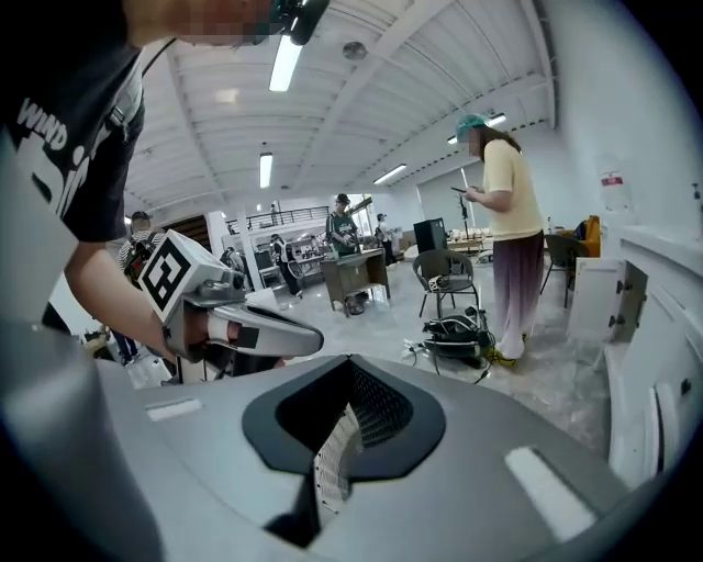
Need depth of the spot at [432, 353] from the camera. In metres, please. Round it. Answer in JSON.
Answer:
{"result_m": 1.1}
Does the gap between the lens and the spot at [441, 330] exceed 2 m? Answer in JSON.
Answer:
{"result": false}
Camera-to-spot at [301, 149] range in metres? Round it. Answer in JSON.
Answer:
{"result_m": 2.5}
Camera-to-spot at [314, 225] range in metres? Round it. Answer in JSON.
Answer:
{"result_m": 4.5}
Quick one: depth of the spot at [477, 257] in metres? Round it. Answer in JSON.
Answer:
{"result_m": 3.3}
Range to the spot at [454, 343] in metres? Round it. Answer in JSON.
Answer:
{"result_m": 0.8}
